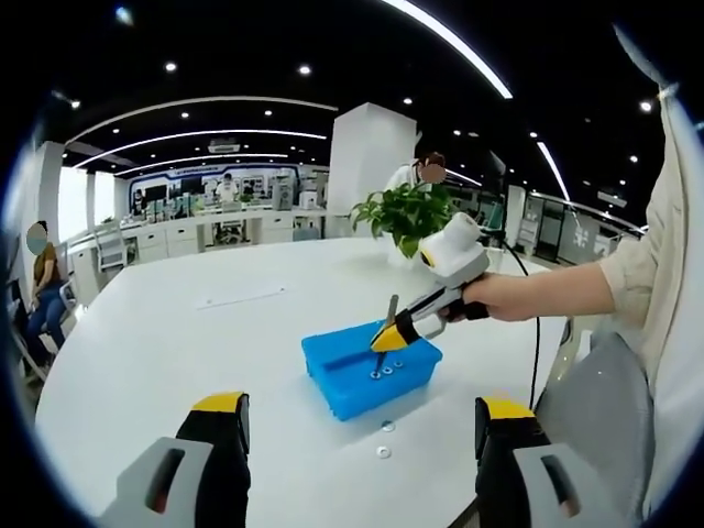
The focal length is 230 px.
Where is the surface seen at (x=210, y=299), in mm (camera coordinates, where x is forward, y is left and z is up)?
(482, 381, -34)

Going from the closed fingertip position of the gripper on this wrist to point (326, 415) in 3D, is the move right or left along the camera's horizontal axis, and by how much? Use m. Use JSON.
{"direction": "left", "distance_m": 0.050}

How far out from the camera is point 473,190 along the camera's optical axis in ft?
14.786

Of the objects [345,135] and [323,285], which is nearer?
[323,285]

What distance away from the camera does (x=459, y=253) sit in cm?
24.4

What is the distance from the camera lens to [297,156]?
5162 mm

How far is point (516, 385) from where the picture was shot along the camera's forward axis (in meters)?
0.301

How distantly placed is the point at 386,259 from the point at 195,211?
16.705 feet

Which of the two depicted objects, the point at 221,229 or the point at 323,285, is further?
the point at 221,229

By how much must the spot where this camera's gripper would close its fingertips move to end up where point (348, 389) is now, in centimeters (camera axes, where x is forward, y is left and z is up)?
(17.7, 2.6, -8.3)

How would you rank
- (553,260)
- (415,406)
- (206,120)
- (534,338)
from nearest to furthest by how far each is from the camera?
(415,406) < (534,338) < (206,120) < (553,260)

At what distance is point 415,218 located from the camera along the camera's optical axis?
67.0 cm

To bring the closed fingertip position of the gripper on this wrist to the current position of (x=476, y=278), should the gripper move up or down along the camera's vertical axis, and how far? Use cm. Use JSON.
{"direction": "up", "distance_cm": 6.7}

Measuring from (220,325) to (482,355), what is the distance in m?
0.512

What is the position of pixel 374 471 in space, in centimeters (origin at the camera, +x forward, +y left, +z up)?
(18.2, -1.0, -19.1)

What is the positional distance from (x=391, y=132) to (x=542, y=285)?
354.9 cm

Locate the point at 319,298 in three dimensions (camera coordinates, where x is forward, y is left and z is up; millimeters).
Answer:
(553, 109, -31)

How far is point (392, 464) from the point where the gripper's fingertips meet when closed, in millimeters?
154

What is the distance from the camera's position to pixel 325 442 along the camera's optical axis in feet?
0.694

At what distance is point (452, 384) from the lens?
12.33 inches

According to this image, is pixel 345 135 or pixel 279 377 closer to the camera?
pixel 279 377

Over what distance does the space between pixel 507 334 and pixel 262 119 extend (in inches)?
197.89

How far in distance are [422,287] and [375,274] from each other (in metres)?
0.163

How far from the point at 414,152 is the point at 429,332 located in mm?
3827

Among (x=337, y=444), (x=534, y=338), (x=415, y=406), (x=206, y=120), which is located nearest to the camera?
(x=337, y=444)

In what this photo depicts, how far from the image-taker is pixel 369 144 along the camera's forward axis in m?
2.810

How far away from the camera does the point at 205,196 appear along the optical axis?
4.062m
